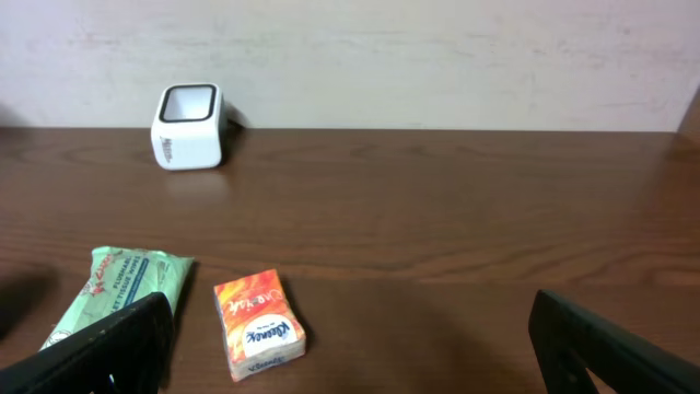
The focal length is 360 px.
The orange snack packet has a width of 4.7 cm.
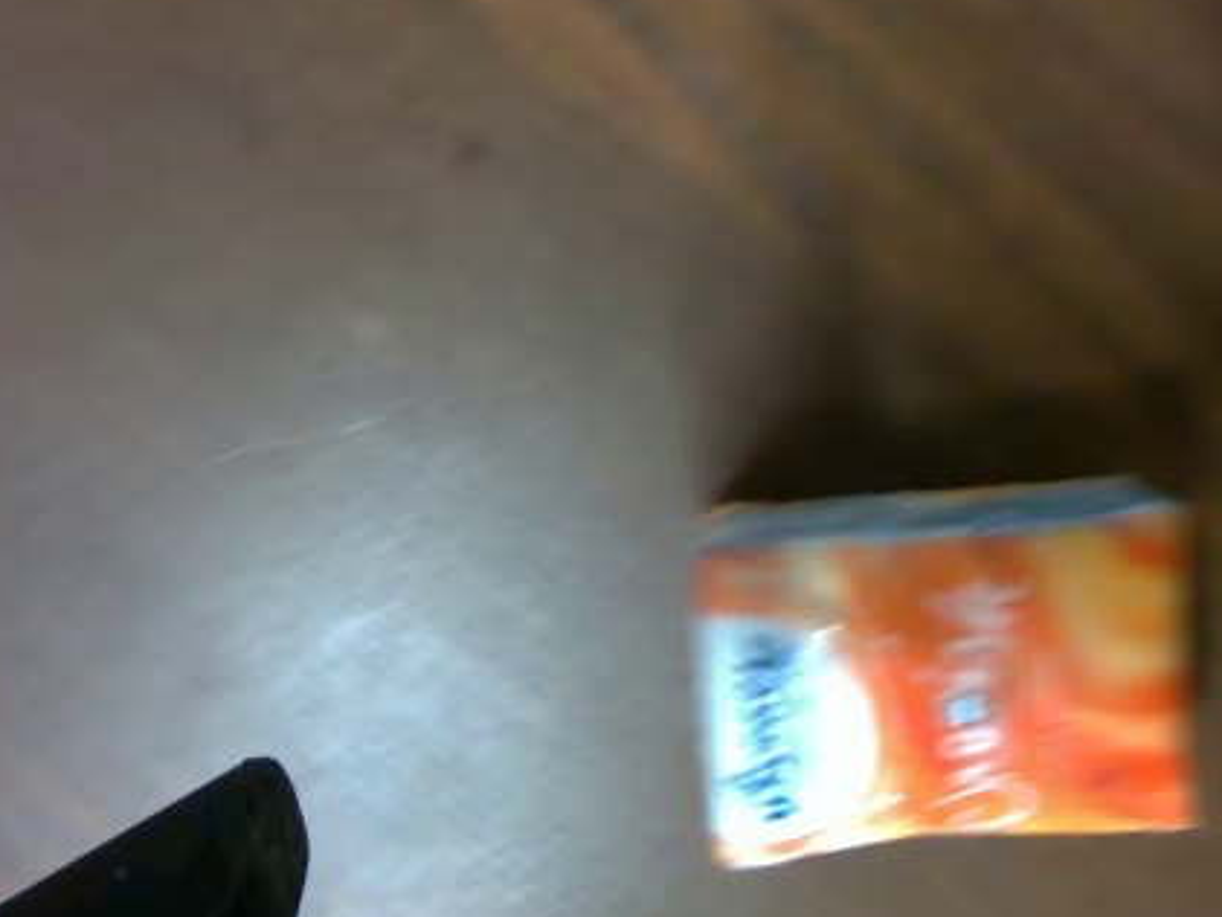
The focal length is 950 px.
The packet has a width of 5.0 cm.
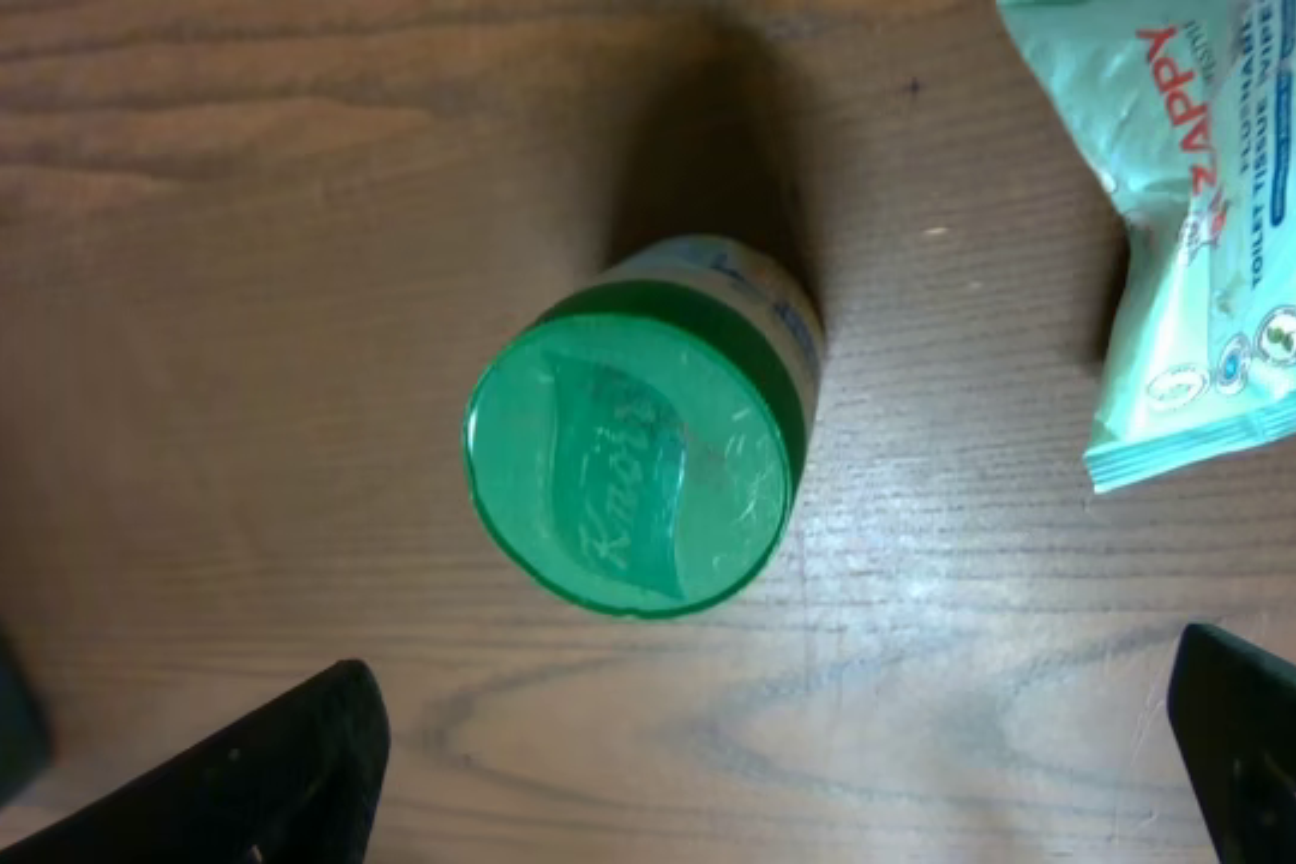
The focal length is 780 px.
The green lid has a width of 6.2 cm.
